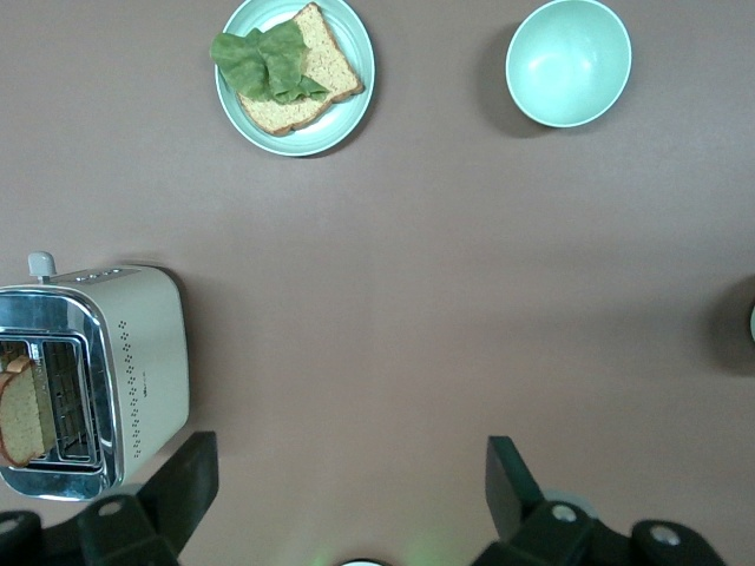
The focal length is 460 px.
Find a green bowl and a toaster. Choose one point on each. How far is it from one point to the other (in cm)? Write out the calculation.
Green bowl: pixel (570, 52), depth ≈ 53.6 cm
Toaster: pixel (100, 333), depth ≈ 47.4 cm
Gap in the image plane ≈ 61.0 cm
Depth gap = 53.6 − 47.4 = 6.2 cm
Distance = √(gap in the image plane² + depth gap²) = √(61.0² + 6.2²) = 61.3 cm
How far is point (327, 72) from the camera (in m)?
0.550
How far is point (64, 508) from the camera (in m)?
0.728
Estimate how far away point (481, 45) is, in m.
0.553
